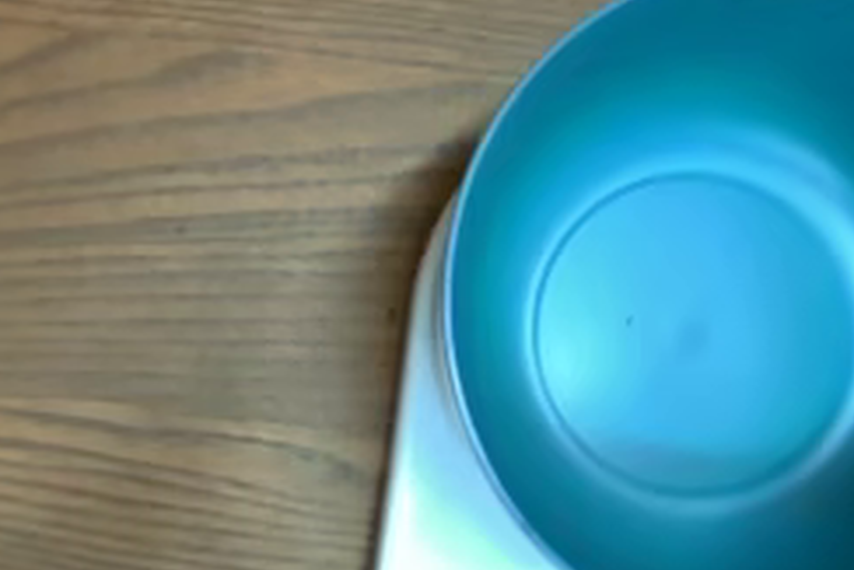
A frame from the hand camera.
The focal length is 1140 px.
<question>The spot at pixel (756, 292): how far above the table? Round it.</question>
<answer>4 cm</answer>
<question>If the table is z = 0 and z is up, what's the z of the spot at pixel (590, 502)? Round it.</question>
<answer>5 cm</answer>
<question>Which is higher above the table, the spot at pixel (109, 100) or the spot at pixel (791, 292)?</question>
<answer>the spot at pixel (791, 292)</answer>
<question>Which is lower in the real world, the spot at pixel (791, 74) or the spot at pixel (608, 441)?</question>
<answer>the spot at pixel (608, 441)</answer>
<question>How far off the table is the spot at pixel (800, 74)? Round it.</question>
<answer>7 cm</answer>
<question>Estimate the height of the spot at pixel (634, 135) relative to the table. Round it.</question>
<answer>5 cm</answer>
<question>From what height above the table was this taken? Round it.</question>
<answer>36 cm</answer>
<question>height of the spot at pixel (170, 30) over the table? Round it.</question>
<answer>0 cm</answer>
